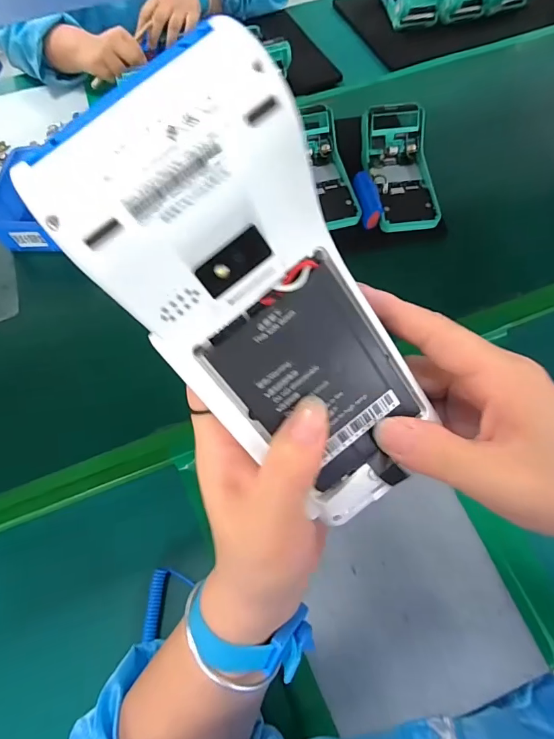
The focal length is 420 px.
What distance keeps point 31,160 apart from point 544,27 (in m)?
1.01

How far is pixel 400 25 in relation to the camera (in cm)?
73.6

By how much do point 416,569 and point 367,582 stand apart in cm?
4.6

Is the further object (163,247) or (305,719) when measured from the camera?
(305,719)

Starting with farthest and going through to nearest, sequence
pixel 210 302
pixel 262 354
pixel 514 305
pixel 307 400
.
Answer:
pixel 514 305 → pixel 262 354 → pixel 307 400 → pixel 210 302

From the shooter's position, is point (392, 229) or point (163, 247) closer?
point (163, 247)

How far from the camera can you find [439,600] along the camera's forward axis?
0.36 meters

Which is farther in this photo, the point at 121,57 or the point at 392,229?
the point at 121,57

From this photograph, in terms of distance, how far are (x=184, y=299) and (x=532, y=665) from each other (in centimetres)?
41.2

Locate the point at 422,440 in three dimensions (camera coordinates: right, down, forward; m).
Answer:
(0.061, 0.030, 0.174)

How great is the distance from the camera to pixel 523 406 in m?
0.17

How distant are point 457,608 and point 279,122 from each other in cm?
39.7

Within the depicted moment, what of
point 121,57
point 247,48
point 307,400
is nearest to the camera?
point 247,48

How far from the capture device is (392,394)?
184 millimetres

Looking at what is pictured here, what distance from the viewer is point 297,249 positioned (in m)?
0.15

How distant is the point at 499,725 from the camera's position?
0.867ft

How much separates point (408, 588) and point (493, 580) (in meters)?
0.08

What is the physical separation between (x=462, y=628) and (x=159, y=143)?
41.4cm

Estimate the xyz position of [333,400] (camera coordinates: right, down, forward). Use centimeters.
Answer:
(2.4, 1.3, 17.7)

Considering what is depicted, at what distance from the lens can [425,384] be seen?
0.21m

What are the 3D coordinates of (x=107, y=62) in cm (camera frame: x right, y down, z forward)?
(-25.5, -46.2, 62.6)

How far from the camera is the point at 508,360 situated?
17.7 cm

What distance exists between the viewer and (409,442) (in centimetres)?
17.6
